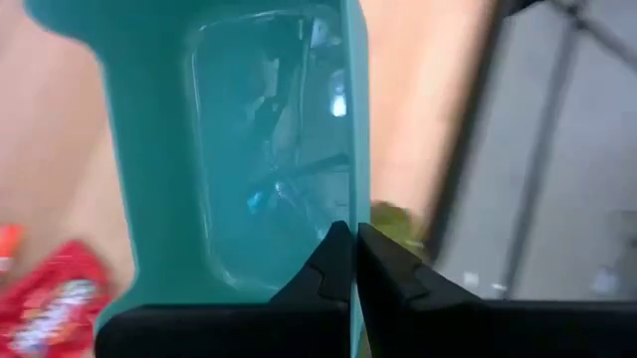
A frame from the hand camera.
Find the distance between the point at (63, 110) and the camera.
about 9.4 in
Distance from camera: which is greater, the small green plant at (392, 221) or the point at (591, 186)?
the point at (591, 186)
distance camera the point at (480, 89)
about 14.1 in
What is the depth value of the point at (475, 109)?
about 13.9 in
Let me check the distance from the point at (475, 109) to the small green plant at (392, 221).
about 7.8 in
